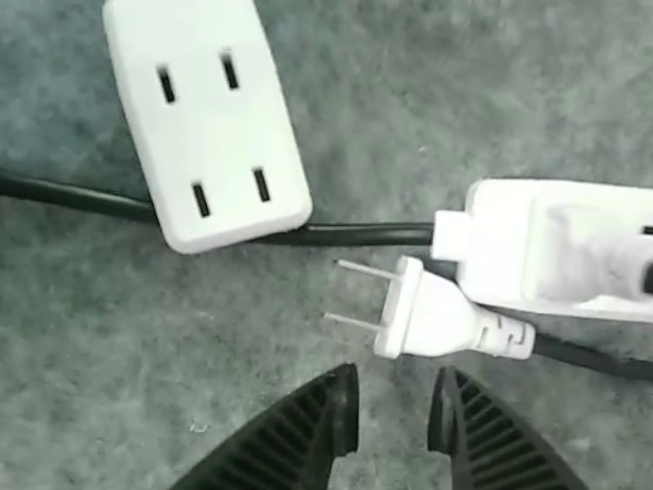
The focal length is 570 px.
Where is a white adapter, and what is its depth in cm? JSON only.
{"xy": [198, 87], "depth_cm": 10.9}
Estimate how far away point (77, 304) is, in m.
0.135
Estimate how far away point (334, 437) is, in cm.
11.6
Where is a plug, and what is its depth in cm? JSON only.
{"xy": [430, 318], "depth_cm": 12.7}
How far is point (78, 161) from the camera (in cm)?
12.8
